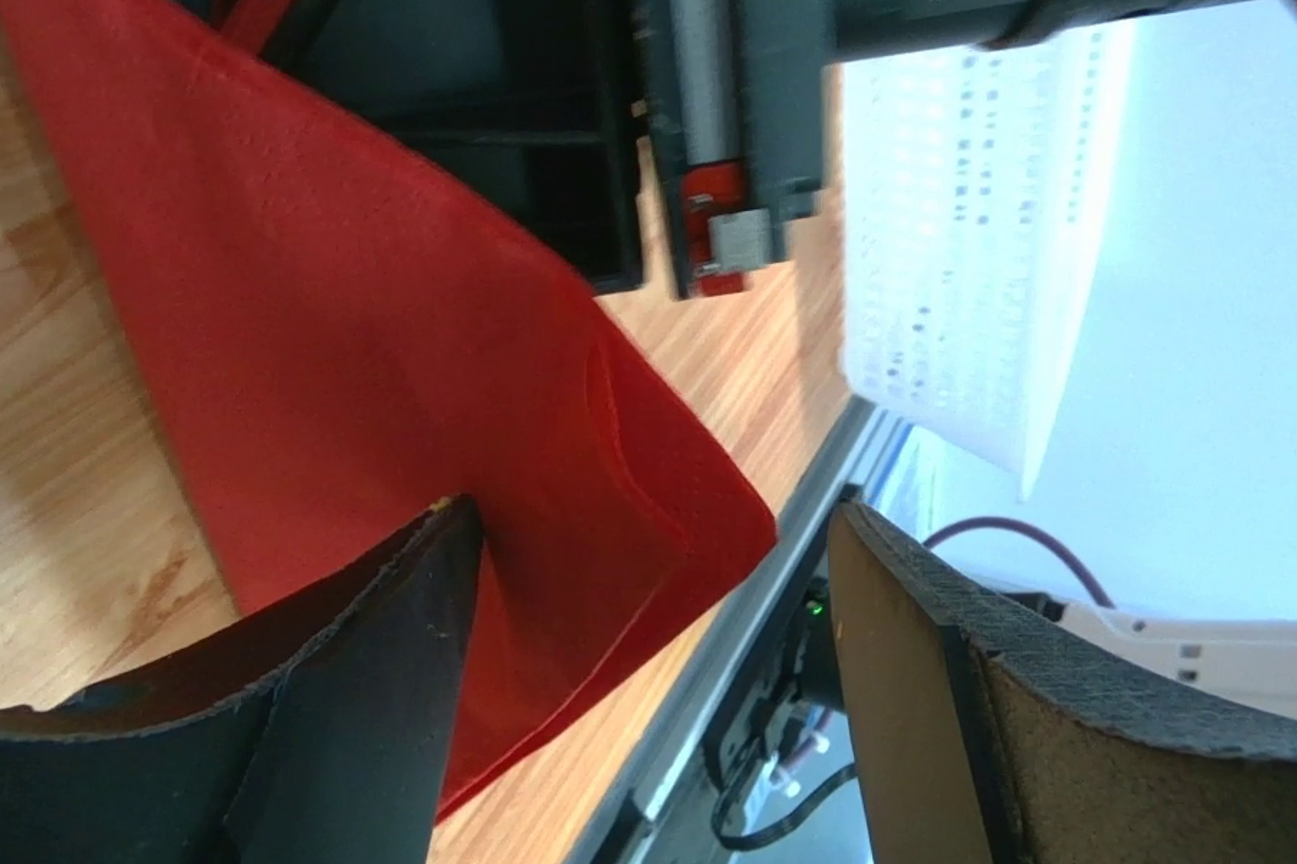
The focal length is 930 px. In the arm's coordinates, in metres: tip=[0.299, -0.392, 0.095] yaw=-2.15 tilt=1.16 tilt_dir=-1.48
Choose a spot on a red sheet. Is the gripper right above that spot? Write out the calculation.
Red sheet: at (392, 368)
Spot straight below the gripper: (292, 439)
Gap right in the image: about -0.023 m (measured parallel to the ground, though from here the point appears right of the landing spot)
Gap up in the image: about 0.027 m
Image right, in the arm's axes = (cos(yaw), sin(yaw)) = (cos(-2.15), sin(-2.15)) = (-0.547, -0.837)
Image up, in the arm's axes = (-sin(yaw), cos(yaw)) = (0.837, -0.547)
Move = gap right * image right + gap up * image up = -0.023 * (-0.547, -0.837) + 0.027 * (0.837, -0.547) = (0.035, 0.004) m
Target = tip + move = (0.299, -0.392) + (0.035, 0.004) = (0.334, -0.388) m
Length of the move = sqrt(0.035^2 + 0.004^2) = 0.035 m
Lined up (within 0.02 m)? 0.035 >= 0.02, so no
